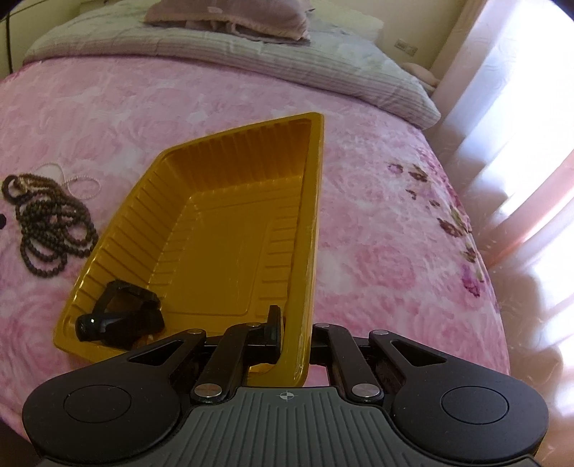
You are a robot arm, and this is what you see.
**Camera-to-spot at column 351, row 172 range? [centimetres] Answer in a sentence.**
I'd estimate 45.1 cm.

**Tell me: the spot at column 118, row 318 or the spot at column 426, row 124, which is nearer the camera? Answer in a sentence.**
I'd say the spot at column 118, row 318.

**The spot at column 334, row 212 or the spot at column 312, row 172: which one is nearer the camera? Tell me briefly.**
The spot at column 312, row 172, it seems.

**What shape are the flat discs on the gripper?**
Round

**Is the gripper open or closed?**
Nearly closed

**What distance is the yellow plastic tray at column 230, row 216 from the camera at? [centimetres] Answer in a sentence.**
The depth is 25.4 cm.

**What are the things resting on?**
They are on a bed with a pink floral cover.

